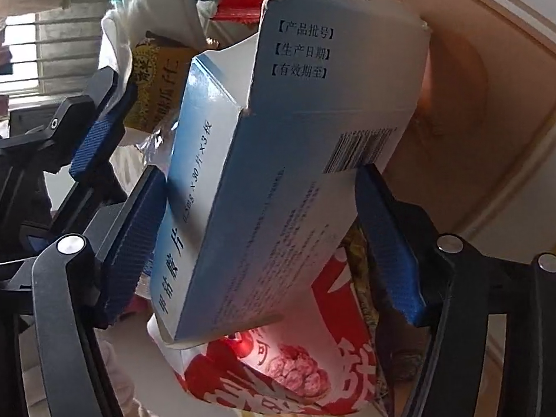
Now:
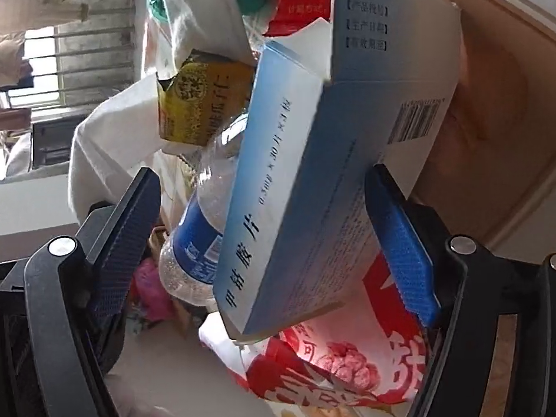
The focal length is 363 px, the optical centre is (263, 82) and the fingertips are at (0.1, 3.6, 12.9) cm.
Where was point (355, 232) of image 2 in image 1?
[289, 255]
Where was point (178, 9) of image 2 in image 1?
out of view
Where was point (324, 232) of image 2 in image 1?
[251, 255]
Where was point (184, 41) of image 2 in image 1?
[135, 24]
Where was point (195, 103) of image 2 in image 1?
[144, 87]
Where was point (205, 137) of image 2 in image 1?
[152, 124]
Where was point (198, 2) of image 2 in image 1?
out of view
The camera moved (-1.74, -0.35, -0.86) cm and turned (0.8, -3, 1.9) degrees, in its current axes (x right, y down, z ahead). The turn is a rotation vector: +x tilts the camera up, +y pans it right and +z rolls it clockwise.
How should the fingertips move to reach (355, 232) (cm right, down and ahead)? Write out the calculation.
Match in image 1: (289, 255)
Lens distortion: too large to triangulate
Estimated depth ≈ 12.8 cm
Right of the camera ≈ 3.6 cm
Down from the camera ≈ 5.8 cm
From the fingertips = (right, down, depth) − fingertips = (3.6, 5.8, 12.8) − (0.1, 3.6, 12.9) = (3.5, 2.2, -0.1) cm
Between the fingers? no
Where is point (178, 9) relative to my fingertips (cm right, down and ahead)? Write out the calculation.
Match in image 1: out of view, so can't triangulate
Estimated depth ≈ 19.8 cm
Right of the camera ≈ -4.8 cm
Down from the camera ≈ -4.1 cm
From the fingertips = (right, down, depth) − fingertips = (-4.8, -4.1, 19.8) − (0.1, 3.6, 12.9) = (-4.9, -7.7, 6.9) cm
Between the fingers? no
